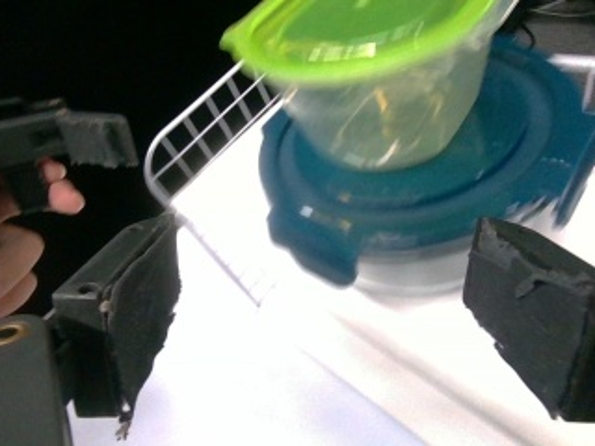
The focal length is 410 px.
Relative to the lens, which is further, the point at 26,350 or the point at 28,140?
the point at 28,140

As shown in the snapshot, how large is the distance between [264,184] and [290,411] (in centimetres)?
27.6

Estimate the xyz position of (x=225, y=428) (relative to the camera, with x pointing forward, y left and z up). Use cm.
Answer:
(40.4, 7.2, -20.7)

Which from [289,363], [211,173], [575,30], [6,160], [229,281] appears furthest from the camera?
[575,30]

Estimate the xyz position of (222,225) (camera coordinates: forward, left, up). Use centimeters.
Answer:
(30.0, 5.6, -0.2)

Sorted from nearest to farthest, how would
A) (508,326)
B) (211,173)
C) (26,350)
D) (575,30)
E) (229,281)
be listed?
1. (26,350)
2. (508,326)
3. (211,173)
4. (229,281)
5. (575,30)

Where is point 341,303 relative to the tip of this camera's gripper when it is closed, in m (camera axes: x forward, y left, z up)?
(0.321, -0.042, -0.080)

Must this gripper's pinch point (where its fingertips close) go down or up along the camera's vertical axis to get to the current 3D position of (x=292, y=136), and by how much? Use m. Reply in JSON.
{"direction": "up", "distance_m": 0.054}

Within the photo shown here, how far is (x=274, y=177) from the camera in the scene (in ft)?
0.681

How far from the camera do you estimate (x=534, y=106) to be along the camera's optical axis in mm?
179

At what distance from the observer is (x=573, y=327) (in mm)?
68

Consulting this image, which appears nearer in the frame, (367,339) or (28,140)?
(28,140)

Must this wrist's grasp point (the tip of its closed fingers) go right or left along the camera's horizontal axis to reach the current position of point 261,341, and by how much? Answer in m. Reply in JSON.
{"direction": "left", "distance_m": 0.045}

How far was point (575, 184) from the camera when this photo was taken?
6.07 inches

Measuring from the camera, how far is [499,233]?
0.086 meters

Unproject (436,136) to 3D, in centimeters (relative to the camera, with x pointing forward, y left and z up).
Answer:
(17.0, -5.7, 3.6)

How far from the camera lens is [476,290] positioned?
9.6 centimetres

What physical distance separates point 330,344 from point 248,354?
9.8 centimetres

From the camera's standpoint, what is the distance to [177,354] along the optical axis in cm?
47.9

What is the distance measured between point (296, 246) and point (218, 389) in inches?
12.37

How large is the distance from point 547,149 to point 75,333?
17.3 cm

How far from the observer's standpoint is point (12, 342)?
0.060m

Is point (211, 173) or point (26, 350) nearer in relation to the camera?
point (26, 350)

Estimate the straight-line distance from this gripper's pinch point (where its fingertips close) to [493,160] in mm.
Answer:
97

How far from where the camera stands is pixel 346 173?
7.42 inches

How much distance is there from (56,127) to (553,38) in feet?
5.967
